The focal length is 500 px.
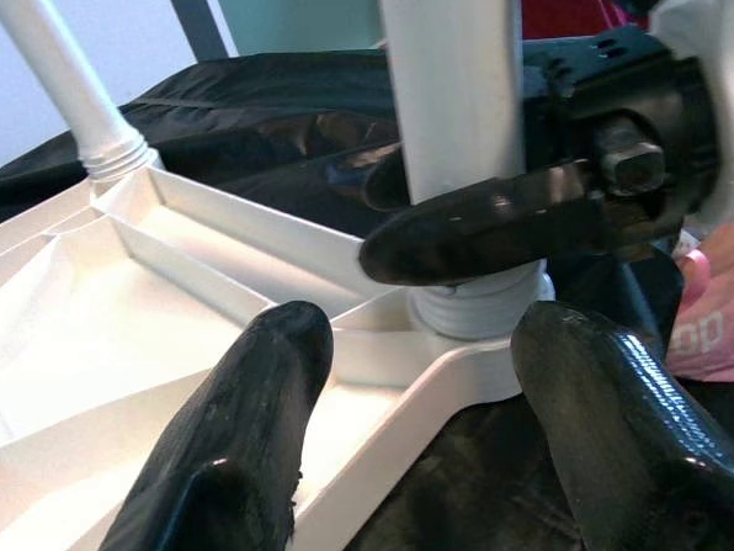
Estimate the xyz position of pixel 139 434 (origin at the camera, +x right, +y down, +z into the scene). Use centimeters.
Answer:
(-7.9, 5.5, 17.4)

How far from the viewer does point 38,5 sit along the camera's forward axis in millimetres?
289

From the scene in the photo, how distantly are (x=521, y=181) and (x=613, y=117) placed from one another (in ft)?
0.089

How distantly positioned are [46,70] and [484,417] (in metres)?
0.314

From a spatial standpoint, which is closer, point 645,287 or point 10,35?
point 645,287

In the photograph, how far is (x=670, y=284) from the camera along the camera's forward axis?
186 mm

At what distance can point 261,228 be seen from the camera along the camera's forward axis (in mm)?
253

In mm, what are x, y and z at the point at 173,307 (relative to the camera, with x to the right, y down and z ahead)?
(-92, 15, 241)

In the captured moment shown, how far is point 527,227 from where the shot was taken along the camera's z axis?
11.6 cm

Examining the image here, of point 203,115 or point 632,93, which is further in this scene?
point 203,115

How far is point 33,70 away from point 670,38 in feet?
1.091

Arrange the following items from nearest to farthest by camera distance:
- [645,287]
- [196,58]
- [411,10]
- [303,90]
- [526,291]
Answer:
[411,10] < [526,291] < [645,287] < [303,90] < [196,58]

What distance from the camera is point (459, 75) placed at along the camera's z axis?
0.113 m

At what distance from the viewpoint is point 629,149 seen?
110mm

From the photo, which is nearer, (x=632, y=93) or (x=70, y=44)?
(x=632, y=93)

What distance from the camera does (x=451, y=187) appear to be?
13.0cm

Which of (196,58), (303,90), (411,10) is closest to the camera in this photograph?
(411,10)

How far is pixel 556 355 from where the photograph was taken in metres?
0.083

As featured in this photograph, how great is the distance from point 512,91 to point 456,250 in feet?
0.131

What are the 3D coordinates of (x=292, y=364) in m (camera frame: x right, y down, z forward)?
(-0.011, 0.014, 0.077)

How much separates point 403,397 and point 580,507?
74 millimetres

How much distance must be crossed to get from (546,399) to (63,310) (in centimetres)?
25.1

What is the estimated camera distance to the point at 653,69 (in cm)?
11.1
